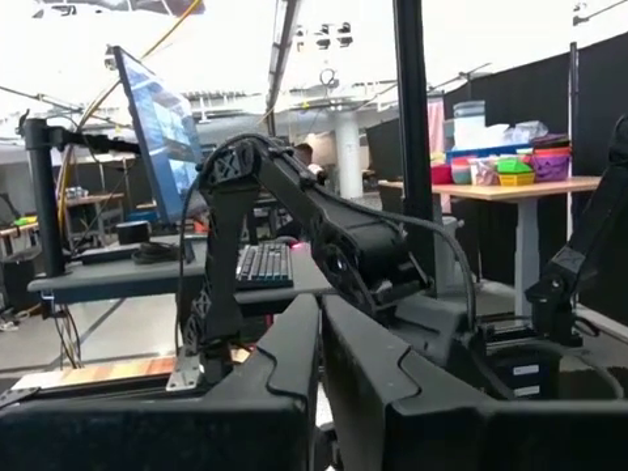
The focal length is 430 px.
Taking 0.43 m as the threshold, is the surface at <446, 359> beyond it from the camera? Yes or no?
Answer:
No
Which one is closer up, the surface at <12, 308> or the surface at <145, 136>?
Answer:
The surface at <145, 136>
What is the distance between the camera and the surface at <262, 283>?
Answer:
About 1.04 m
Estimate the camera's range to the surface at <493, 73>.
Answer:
About 3.34 m
